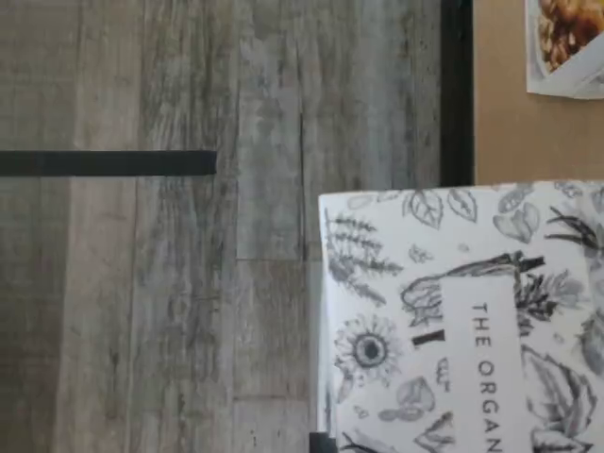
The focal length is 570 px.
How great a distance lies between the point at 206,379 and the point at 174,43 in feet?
0.812

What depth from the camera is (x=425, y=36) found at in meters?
0.443

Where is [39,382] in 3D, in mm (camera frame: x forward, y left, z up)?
(392, 185, -100)

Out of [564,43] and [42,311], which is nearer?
[564,43]

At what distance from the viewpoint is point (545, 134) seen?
36.0 centimetres

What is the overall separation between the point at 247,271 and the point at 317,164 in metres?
0.095

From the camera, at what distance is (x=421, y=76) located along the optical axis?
0.439 metres

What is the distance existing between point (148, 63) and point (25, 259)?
0.546ft

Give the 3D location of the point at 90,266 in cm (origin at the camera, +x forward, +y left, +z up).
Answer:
(40.4, 15.5, -2.1)

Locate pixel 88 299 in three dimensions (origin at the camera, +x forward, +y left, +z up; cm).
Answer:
(40.2, 15.6, -4.4)

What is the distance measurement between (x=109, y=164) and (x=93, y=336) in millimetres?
123

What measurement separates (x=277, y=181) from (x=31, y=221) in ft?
0.579

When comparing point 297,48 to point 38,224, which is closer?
point 38,224

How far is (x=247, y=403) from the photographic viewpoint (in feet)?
1.311

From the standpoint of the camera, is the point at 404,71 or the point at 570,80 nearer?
the point at 570,80

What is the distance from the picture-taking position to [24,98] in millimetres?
416

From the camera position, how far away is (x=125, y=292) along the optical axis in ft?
1.324

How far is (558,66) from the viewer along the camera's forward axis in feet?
1.061

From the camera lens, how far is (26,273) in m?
0.401

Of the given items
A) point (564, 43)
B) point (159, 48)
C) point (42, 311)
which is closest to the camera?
point (564, 43)

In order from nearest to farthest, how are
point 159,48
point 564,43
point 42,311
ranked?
1. point 564,43
2. point 42,311
3. point 159,48

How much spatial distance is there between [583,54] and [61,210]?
0.347m

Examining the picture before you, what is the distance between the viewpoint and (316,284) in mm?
414
